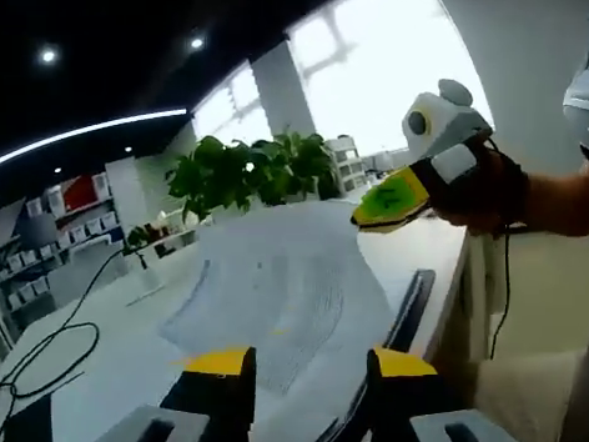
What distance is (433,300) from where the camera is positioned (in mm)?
200

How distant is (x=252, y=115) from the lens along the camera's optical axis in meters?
3.255

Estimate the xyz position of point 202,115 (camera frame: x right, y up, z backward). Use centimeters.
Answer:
(-152.1, 173.0, -391.5)

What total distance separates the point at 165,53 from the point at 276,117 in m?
1.614

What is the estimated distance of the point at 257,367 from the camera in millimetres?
179

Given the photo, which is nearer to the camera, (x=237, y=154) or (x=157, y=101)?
(x=237, y=154)

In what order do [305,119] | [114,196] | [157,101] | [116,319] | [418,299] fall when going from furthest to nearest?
1. [114,196]
2. [157,101]
3. [305,119]
4. [116,319]
5. [418,299]

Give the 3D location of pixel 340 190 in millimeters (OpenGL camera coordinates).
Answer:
(202, 137, -1164)

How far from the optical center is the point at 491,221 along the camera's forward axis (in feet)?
0.662

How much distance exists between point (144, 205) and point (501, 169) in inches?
206.57

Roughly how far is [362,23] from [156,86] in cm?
274.2

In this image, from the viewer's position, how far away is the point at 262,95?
9.767ft

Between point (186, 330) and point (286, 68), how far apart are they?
3.035m

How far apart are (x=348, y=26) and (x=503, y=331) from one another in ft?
9.390

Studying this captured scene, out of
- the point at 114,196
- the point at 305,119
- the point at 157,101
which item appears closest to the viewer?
the point at 305,119

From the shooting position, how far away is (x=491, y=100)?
1.577m

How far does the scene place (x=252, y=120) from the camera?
10.729 ft

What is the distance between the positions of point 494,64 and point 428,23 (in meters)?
0.706

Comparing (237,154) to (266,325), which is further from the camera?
(237,154)

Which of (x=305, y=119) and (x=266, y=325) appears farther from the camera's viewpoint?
(x=305, y=119)

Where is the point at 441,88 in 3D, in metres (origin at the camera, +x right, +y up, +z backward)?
(0.143, 0.135, -0.209)

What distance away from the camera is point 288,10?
87.21 inches

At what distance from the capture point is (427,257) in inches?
11.36
